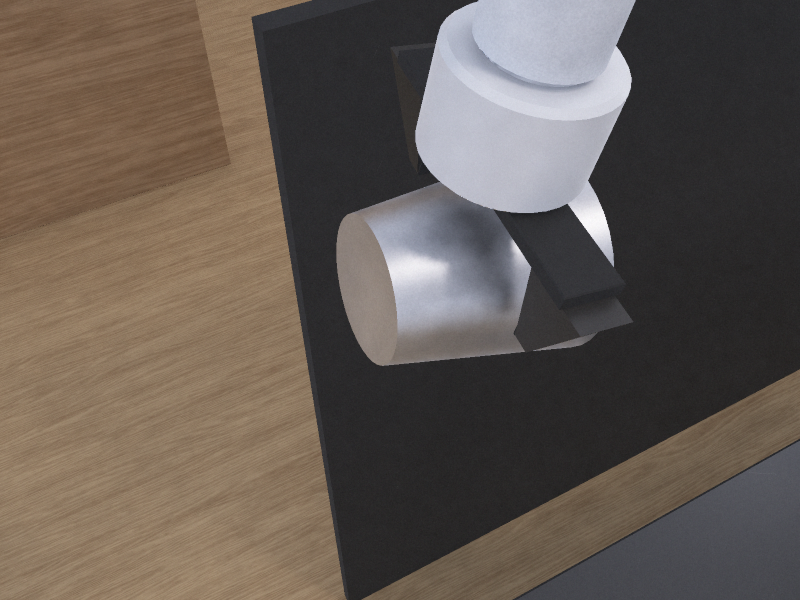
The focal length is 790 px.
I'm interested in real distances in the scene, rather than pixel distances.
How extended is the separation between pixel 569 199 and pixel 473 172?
0.04 metres

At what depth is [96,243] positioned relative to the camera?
1.89m

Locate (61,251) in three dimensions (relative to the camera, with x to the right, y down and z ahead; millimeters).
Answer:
(-797, -114, 1871)

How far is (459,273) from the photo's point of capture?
0.28 metres

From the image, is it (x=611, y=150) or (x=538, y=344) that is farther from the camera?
(x=611, y=150)

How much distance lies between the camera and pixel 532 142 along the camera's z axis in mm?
233

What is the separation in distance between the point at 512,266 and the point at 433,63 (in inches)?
3.20

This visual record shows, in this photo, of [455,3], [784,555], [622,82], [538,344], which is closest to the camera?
[622,82]

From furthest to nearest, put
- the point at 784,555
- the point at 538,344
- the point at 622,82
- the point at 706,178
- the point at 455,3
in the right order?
the point at 706,178, the point at 784,555, the point at 455,3, the point at 538,344, the point at 622,82

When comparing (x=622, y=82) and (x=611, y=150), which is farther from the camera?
(x=611, y=150)

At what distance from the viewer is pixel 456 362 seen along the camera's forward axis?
0.94 m

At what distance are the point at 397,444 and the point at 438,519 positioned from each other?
308mm

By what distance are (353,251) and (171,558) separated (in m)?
1.25

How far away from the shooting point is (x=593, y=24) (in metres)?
0.21

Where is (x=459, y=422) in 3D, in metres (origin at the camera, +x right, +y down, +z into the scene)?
(0.079, 0.162, 1.052)

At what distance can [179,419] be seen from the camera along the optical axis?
62.17 inches

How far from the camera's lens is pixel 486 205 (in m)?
0.25

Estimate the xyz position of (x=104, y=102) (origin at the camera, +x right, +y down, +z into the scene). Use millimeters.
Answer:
(-660, -441, 1775)

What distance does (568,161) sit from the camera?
242mm

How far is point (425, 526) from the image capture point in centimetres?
125.7

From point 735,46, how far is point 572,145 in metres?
0.62

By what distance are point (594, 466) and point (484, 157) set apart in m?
1.30

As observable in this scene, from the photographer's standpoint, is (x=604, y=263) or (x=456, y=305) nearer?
(x=604, y=263)
